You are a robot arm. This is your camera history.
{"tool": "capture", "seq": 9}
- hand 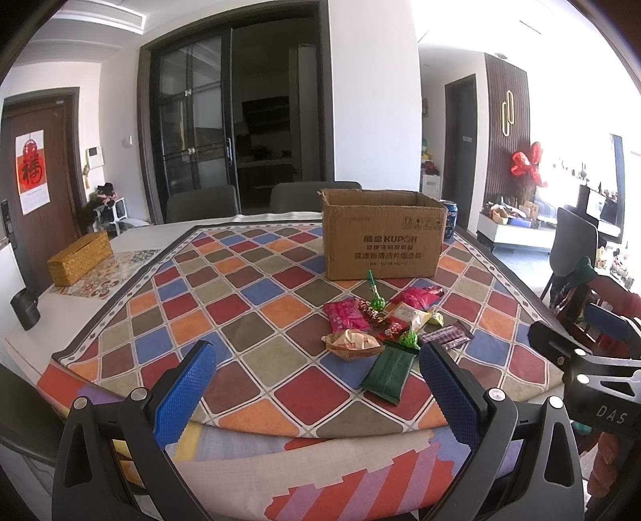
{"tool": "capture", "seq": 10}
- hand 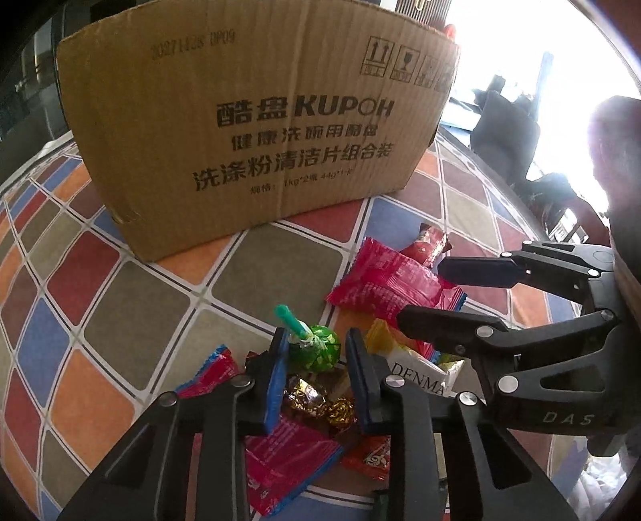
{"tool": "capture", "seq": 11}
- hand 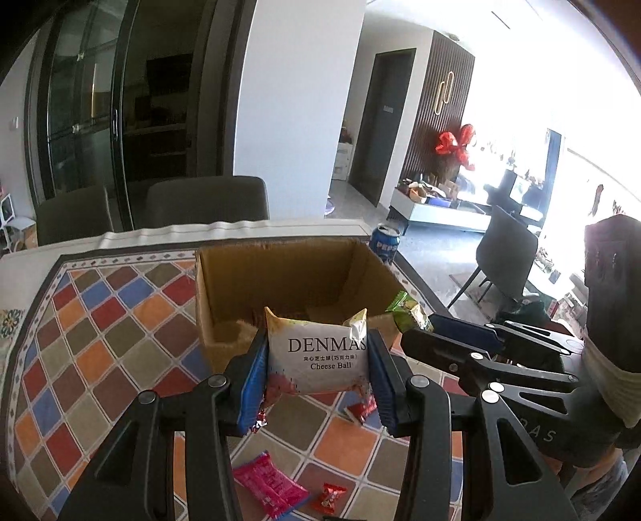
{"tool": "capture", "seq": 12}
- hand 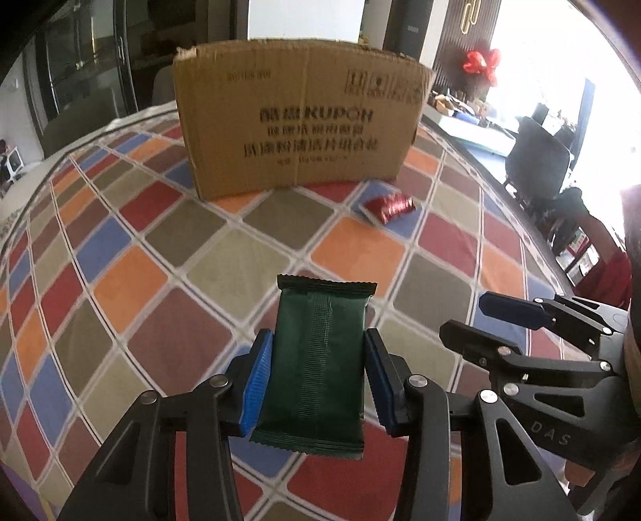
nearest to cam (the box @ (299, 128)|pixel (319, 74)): Pixel (319, 74)
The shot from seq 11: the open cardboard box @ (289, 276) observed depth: 35.8 cm
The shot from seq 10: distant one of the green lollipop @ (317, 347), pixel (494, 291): Pixel (494, 291)
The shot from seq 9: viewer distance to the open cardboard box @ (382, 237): 42.8 cm
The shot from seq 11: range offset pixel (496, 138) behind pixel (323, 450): 198.6 cm
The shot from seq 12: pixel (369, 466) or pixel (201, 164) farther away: Pixel (201, 164)
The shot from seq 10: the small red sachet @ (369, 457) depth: 9.2 cm
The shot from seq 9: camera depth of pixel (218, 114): 145.1 cm
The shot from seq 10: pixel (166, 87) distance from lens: 6.0 cm
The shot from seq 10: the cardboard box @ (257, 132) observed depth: 10.3 cm
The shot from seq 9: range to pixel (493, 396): 5.8 cm
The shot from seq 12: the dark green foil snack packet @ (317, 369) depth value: 10.4 cm
